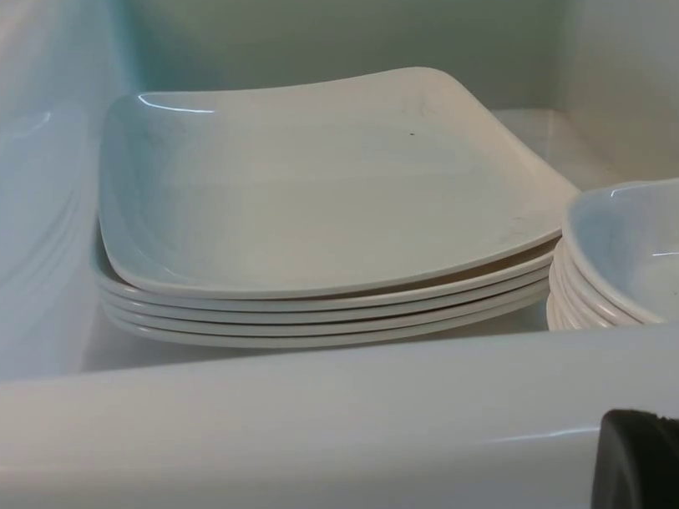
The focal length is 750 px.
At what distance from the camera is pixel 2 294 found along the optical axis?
28.2cm

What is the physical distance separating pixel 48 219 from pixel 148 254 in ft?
0.151

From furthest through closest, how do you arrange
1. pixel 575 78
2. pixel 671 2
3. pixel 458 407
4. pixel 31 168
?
pixel 575 78 → pixel 671 2 → pixel 31 168 → pixel 458 407

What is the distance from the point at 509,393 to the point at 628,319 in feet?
0.523

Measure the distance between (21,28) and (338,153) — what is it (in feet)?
0.579

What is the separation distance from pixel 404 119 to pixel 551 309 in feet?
0.688

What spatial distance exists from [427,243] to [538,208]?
5.7 centimetres

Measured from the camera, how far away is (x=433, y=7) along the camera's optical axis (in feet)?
1.789

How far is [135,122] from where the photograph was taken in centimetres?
46.8

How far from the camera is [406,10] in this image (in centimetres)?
54.6

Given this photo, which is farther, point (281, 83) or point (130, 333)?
point (281, 83)

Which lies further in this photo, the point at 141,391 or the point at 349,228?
the point at 349,228

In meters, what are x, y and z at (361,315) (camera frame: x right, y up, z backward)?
(0.010, -0.027, -0.334)

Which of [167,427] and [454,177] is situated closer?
[167,427]

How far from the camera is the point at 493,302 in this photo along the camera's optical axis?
0.345 m

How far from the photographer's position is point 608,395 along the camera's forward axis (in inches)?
4.43

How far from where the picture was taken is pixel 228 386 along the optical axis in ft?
0.377

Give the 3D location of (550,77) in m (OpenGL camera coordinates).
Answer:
(0.160, 0.134, -0.567)

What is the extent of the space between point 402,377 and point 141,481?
3.9 centimetres

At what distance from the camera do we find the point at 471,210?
0.368m

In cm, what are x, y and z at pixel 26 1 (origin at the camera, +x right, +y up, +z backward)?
(-14.5, 11.8, -36.4)

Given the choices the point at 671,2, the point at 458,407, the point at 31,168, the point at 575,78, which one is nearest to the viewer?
the point at 458,407

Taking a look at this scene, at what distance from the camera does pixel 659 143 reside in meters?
0.438
